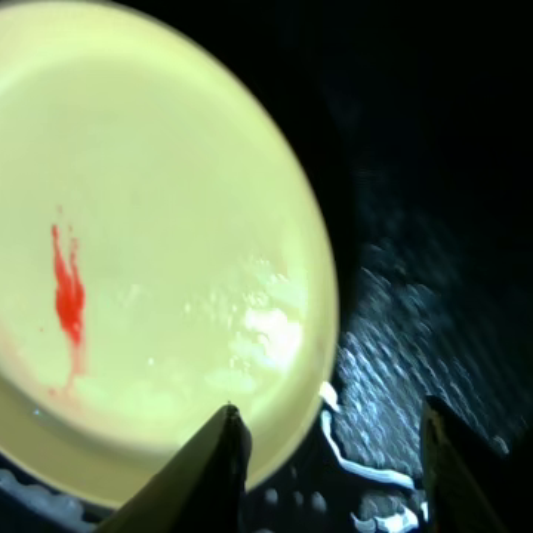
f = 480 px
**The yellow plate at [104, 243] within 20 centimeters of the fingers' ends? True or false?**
true

